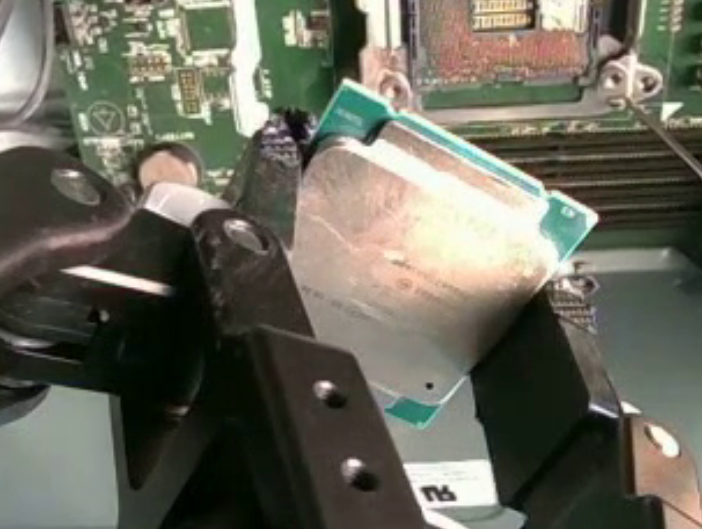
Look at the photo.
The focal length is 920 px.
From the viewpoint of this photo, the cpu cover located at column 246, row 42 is 11.6 inches away.
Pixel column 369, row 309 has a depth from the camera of 5.6 inches.
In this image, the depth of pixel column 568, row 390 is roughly 5.0 inches.
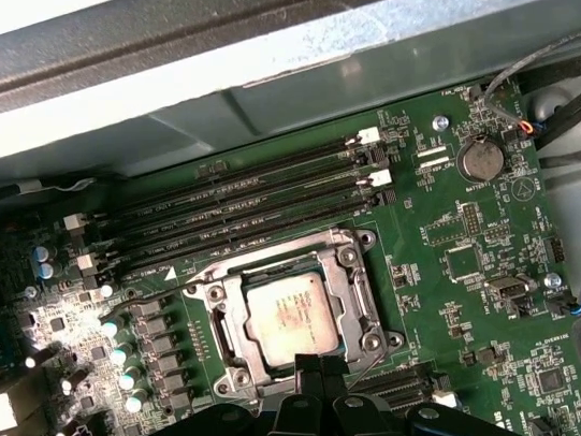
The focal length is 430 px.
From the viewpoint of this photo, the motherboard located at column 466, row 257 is 8.6 inches away.
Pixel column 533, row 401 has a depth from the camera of 8.8 inches.
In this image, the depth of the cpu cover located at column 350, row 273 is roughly 8.5 inches.
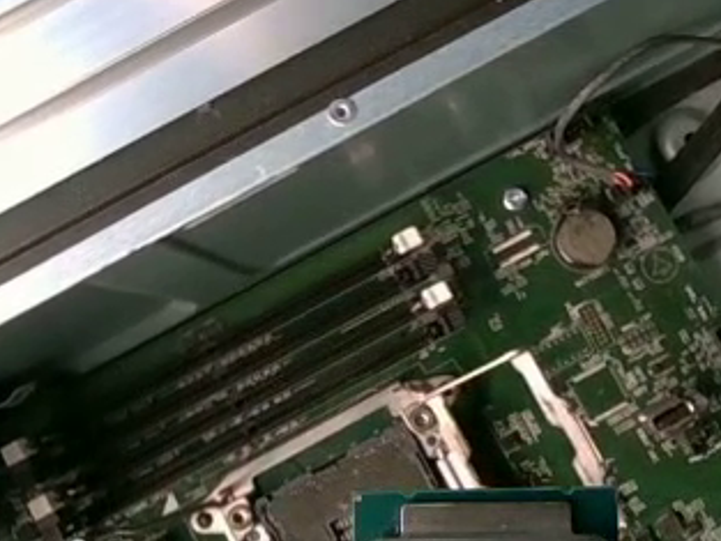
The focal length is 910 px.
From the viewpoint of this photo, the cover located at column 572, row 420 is 11.9 inches away.
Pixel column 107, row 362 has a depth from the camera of 12.8 inches.
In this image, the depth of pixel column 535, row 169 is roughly 12.4 inches.
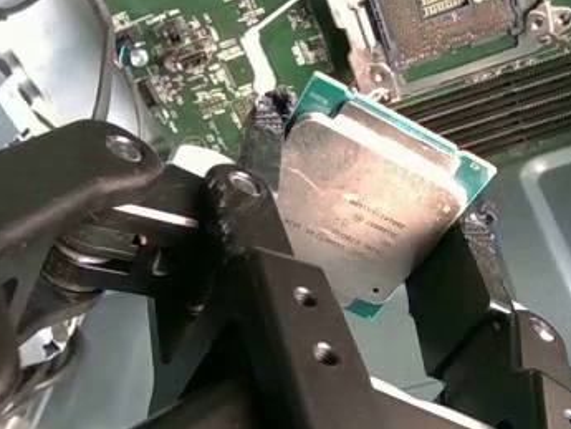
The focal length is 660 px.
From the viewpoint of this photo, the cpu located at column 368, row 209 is 5.6 inches away.
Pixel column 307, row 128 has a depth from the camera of 5.3 inches.
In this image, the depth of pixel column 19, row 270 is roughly 3.4 inches.
